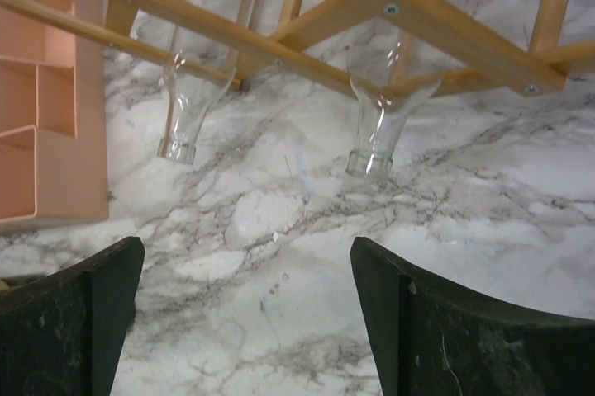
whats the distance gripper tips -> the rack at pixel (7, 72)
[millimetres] The rack at pixel (7, 72) is 360 millimetres away.
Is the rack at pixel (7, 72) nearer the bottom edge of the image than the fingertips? No.
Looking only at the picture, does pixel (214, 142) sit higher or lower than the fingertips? Pixel (214, 142) is higher in the picture.
